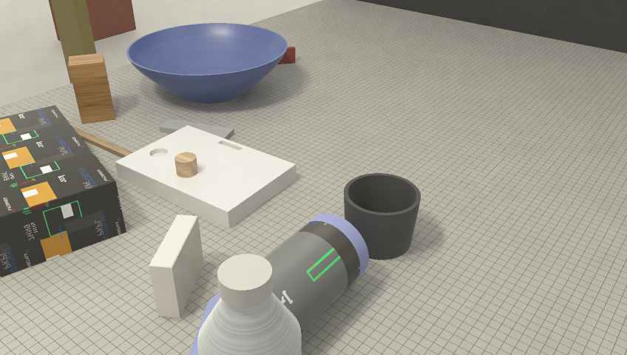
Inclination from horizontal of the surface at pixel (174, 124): 0°
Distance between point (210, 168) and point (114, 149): 16.0 cm
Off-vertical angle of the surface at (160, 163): 90°
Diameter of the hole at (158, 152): 2.3 cm
